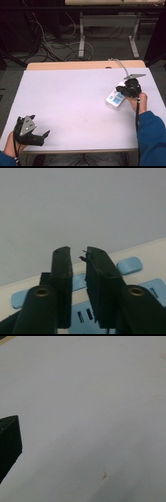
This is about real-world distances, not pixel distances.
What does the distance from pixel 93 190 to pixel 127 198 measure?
0.141 feet

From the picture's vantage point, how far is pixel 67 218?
0.217 m

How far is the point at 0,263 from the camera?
183 mm

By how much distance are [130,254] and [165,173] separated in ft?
0.535

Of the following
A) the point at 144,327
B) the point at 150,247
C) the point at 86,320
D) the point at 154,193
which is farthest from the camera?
the point at 154,193

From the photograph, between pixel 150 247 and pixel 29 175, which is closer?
pixel 150 247

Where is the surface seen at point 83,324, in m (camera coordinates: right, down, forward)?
(0.000, 0.049, 0.126)

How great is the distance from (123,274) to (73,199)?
0.419 feet

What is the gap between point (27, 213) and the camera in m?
0.222

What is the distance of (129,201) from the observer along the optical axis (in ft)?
0.762

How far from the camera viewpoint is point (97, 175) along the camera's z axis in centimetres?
26.1

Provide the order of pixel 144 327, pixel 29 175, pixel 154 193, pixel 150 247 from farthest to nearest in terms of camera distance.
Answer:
pixel 29 175
pixel 154 193
pixel 150 247
pixel 144 327

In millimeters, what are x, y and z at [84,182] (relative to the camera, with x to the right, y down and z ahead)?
(1, -92, 253)

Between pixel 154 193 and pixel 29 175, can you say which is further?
pixel 29 175

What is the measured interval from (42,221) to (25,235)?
0.028 m

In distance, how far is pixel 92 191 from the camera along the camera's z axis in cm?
24.3

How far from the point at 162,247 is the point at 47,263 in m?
0.104

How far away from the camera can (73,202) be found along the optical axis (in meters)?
0.232

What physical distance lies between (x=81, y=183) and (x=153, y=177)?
0.094 metres

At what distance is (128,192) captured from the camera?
0.789 feet

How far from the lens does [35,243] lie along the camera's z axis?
0.197 m

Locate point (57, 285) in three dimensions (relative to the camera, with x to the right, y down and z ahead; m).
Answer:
(-0.010, 0.014, 0.075)

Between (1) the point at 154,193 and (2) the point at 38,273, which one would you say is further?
(1) the point at 154,193
